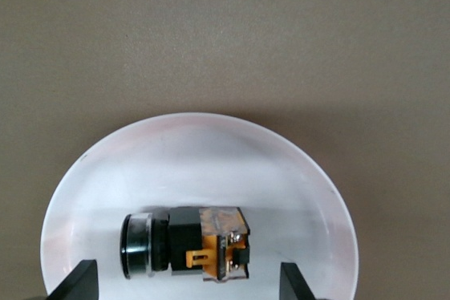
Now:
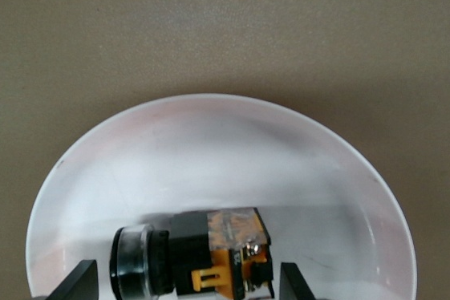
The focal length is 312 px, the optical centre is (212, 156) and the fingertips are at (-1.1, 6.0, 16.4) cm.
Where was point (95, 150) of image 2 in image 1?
[112, 148]
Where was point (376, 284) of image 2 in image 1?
[328, 275]
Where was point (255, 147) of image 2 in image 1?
[242, 159]
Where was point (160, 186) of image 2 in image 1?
[161, 184]
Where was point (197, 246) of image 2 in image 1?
[192, 232]
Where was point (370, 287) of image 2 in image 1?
[323, 277]
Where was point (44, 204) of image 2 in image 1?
[62, 192]
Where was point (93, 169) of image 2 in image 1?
[107, 165]
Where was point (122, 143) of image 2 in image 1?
[134, 145]
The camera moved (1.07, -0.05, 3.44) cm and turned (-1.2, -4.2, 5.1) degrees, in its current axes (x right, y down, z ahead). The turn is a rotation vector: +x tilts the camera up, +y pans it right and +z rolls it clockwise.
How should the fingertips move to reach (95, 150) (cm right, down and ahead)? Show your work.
Same point in image 1: (112, 148)
Lens distortion: small
Corrected for the turn = (112, 148) rotated by (1.2, 4.2, -5.1) degrees = (136, 149)
Shift in x = 136 - 95 = 41 px
Pixels from centre = 136 - 212 = -76 px
Depth = (focal length * move right - pixels from centre * move ahead) / shift = (312 * 1.07 - (-76) * 3.44) / 41 = (333.84 - (-261.44)) / 41 = 595.28 / 41 = 14.5 cm
Right of the camera = (x - centre x) * depth / focal length = (95 - 212) * 14.5 / 312 = -5.4 cm
Down from the camera = (y - centre y) * depth / focal length = (150 - 156) * 14.5 / 312 = -0.3 cm
From the fingertips = (right, down, depth) - fingertips = (-5.4, -0.3, 14.5) - (-1.1, 6.0, 16.4) = (-4.3, -6.3, -1.9) cm
Between the fingers? no
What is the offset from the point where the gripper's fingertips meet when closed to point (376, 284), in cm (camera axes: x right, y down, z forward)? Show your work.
Same point in image 1: (328, 275)
Lens distortion: small
Corrected for the turn = (328, 275) rotated by (1.2, 4.2, -5.1) degrees = (364, 259)
Shift in y = 259 - 284 = -25 px
Pixels from centre = 259 - 156 = 103 px
Depth = (focal length * move down - pixels from centre * move ahead) / shift = (312 * (-0.05) - 103 * 3.44) / (-25) = (-15.6 - 354.32) / (-25) = -369.92 / (-25) = 14.8 cm
Right of the camera = (x - centre x) * depth / focal length = (376 - 212) * 14.8 / 312 = 7.8 cm
Down from the camera = (y - centre y) * depth / focal length = (284 - 156) * 14.8 / 312 = 6.1 cm
From the fingertips = (right, down, depth) - fingertips = (7.8, 6.1, 14.8) - (-1.1, 6.0, 16.4) = (8.9, 0.1, -1.6) cm
Between the fingers? no
